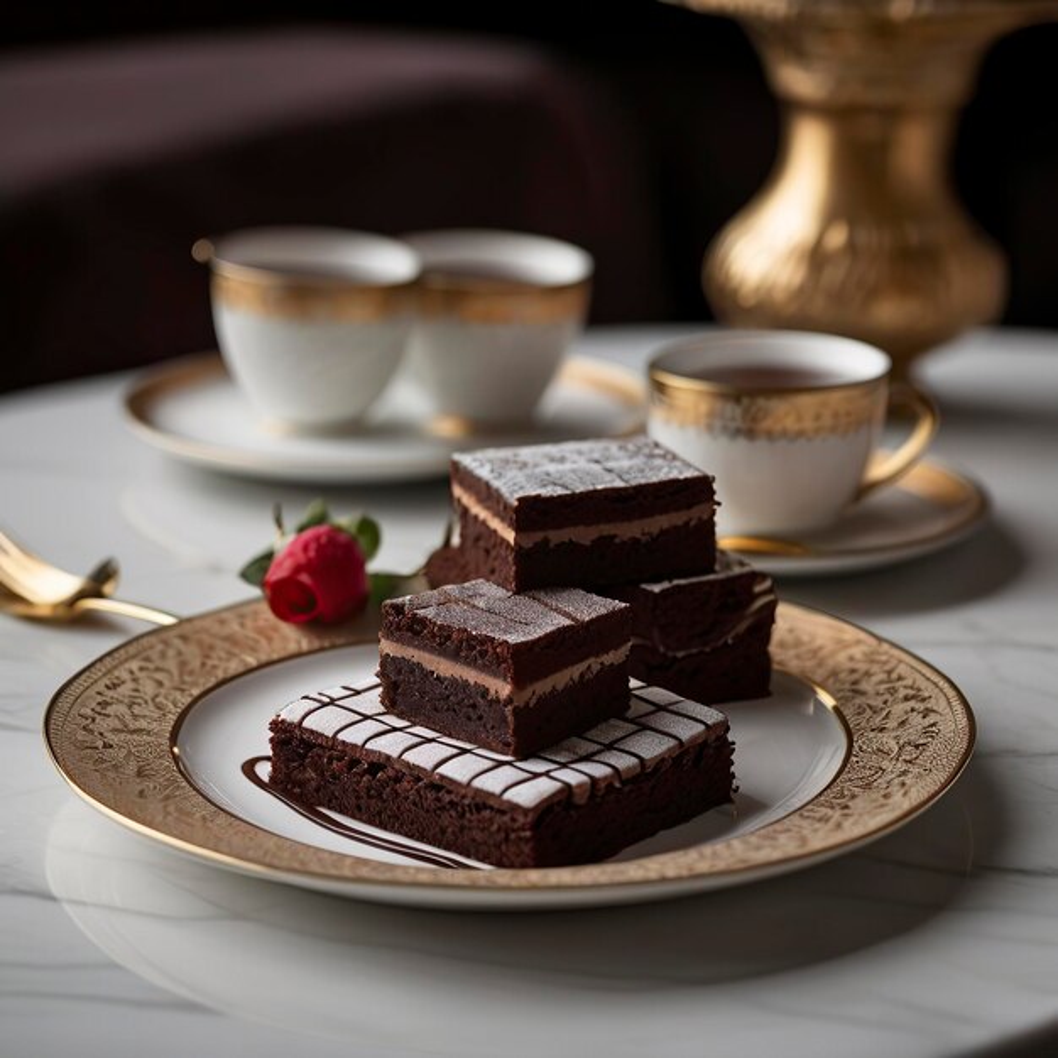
Would you mind estimating how wide the white teacup located at (781, 423) is? Give it in centimeters.
7.2
Find the distance between the white teacup located at (781, 423) and the camera. Give it in centimeters.
102.7
From where the camera stands, is the brownie slice with icing lines located at (499, 786) or the saucer located at (364, 450) closer?
brownie slice with icing lines
If you measured the brownie slice with icing lines located at (499, 786) with a tape, what would you get along its longest side? Give it in centimeters.
12.5
From end to end, how long is the saucer located at (364, 450)? Give it in centimeters.
20.1
